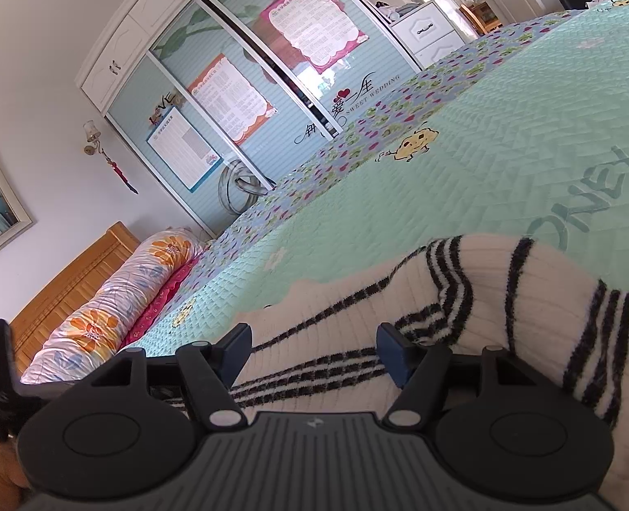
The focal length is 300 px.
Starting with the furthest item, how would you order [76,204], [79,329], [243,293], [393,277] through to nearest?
1. [76,204]
2. [79,329]
3. [243,293]
4. [393,277]

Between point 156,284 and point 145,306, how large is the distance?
4.31 inches

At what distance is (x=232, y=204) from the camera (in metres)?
2.327

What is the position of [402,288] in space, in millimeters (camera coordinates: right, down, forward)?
(41, 16, 138)

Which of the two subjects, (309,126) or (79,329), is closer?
(79,329)

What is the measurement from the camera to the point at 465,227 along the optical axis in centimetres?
17.6

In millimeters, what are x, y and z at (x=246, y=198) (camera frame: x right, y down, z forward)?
(-525, -439, 2291)

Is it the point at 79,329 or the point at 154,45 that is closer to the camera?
the point at 79,329

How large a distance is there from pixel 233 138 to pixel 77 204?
121.4cm

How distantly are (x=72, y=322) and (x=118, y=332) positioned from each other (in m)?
0.186

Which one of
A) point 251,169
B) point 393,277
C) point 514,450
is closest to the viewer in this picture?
point 514,450

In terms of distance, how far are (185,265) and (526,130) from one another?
1393mm

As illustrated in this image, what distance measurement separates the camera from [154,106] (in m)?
1.963

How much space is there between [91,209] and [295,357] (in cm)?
210.8

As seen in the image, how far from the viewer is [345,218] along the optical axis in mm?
353

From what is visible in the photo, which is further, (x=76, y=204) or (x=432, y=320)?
(x=76, y=204)

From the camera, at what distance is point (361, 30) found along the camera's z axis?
1.555 meters

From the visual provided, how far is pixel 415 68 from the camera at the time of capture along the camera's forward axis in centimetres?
163.7

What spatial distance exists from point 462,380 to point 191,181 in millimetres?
2502

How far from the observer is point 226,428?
0.177 feet

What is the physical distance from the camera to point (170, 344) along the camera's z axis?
0.510 metres

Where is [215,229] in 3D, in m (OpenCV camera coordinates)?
(-0.828, -0.219, 2.454)

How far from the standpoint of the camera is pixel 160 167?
87.50 inches
